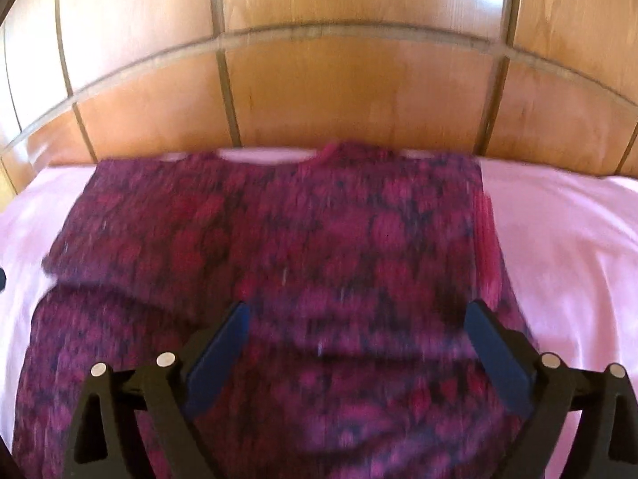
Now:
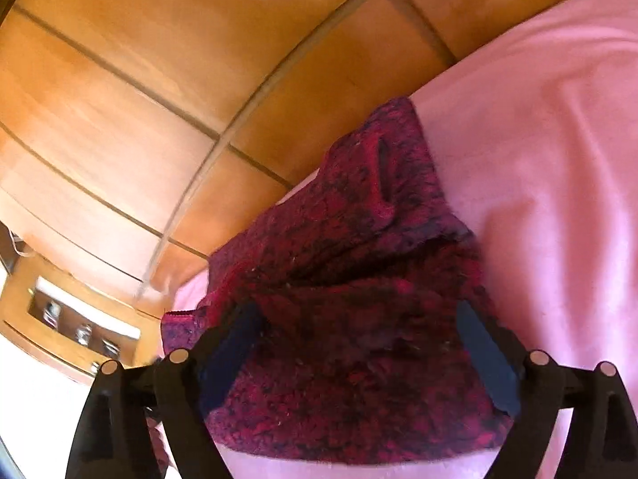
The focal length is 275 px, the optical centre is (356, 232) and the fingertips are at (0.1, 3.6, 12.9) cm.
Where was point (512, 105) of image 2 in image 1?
[552, 242]
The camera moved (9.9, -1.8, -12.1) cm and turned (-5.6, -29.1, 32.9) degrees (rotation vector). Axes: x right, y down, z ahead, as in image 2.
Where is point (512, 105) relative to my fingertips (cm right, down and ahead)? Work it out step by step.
Same point in image 1: (552, 242)
Lens distortion: too large to triangulate
Depth ≈ 20.5 cm
Right of the camera ≈ 14.5 cm
Down from the camera ≈ -11.7 cm
From the fingertips = (right, down, depth) - fingertips = (14.5, -11.7, 20.5) - (0.1, 3.6, 12.9) = (14.4, -15.3, 7.6) cm
Would closing now pinch that exact spot? no
